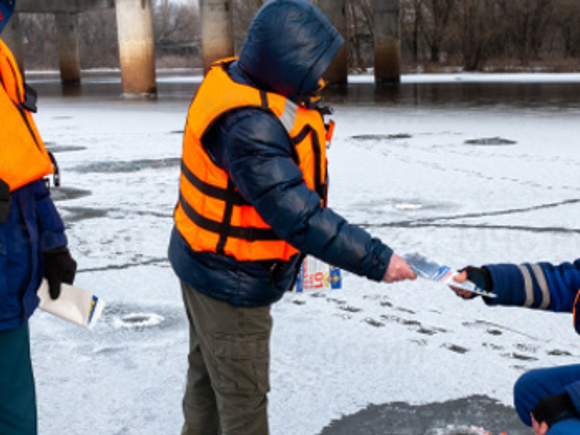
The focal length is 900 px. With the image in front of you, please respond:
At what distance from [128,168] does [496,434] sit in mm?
8667

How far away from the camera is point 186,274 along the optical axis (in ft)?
9.81

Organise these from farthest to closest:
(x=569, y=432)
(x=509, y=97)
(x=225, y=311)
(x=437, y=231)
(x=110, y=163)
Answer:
(x=509, y=97), (x=110, y=163), (x=437, y=231), (x=225, y=311), (x=569, y=432)

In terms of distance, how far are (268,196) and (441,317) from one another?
102 inches

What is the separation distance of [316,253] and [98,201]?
6.71 meters

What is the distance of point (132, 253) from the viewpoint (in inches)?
269

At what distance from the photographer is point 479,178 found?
9.87 meters

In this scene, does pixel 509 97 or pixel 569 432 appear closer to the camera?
pixel 569 432

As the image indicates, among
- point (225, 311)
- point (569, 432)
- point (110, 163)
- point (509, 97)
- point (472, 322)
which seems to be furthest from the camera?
point (509, 97)

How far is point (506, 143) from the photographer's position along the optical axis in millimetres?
13215

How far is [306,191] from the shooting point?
2.73m

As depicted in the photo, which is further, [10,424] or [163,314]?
[163,314]

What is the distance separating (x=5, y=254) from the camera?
94.5 inches

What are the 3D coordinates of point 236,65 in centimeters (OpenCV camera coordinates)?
(-16, -48, 294)

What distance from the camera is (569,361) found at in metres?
4.27

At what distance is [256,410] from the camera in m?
3.04

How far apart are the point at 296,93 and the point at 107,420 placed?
1.79 m

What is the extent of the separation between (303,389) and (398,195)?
197 inches

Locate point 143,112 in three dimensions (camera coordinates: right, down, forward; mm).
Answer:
(-3395, -2441, 21773)

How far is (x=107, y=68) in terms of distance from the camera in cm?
7967

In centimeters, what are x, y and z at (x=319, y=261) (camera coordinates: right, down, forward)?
(10, 15, 301)

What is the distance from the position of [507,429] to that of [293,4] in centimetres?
193
